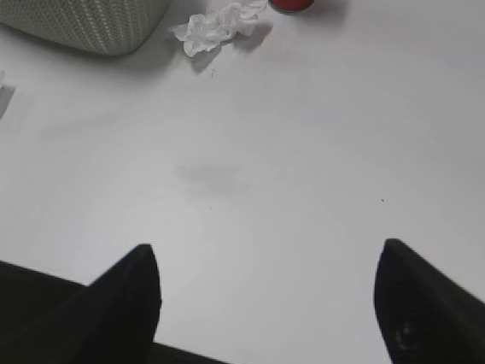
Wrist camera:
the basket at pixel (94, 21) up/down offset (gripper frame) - 5 centimetres up.
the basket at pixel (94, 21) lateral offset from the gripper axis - 14 centimetres to the left.
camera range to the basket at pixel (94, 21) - 35 centimetres.
